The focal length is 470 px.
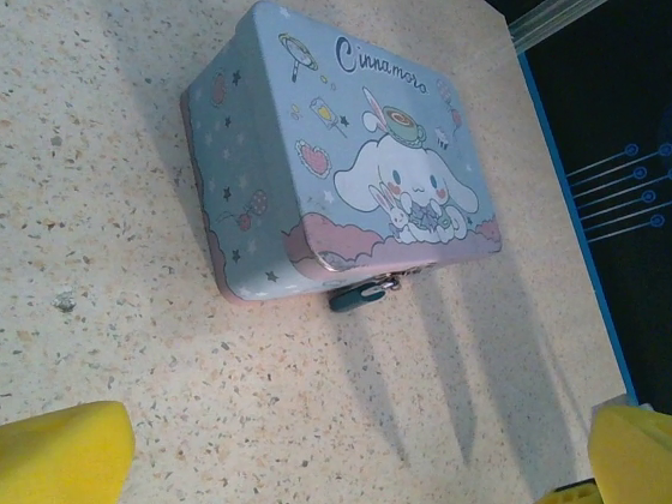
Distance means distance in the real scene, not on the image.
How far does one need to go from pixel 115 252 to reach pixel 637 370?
0.712m

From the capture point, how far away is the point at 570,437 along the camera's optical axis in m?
0.452

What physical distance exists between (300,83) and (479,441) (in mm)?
286

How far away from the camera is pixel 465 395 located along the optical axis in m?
0.354

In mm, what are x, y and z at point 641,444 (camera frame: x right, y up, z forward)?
(51, -32, 75)

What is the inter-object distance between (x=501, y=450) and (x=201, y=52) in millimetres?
357

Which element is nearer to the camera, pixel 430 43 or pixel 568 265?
pixel 430 43

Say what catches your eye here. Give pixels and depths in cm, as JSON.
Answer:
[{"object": "speckled counter", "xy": [113, 209], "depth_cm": 21.4}, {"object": "pale blue cartoon-printed tin box", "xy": [329, 149], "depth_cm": 21.1}]

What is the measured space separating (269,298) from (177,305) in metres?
0.045

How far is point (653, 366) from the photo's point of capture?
0.636m

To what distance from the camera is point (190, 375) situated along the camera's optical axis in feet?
0.703

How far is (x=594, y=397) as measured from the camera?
52.3 centimetres

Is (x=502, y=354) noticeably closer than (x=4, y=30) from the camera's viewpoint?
No

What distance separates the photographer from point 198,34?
0.281 meters

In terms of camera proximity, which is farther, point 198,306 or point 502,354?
point 502,354

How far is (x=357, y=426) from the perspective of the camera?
0.891 feet

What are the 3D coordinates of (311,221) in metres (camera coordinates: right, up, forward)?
(-0.010, 0.012, 0.190)

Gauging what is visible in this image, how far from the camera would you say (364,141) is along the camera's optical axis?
0.232 m
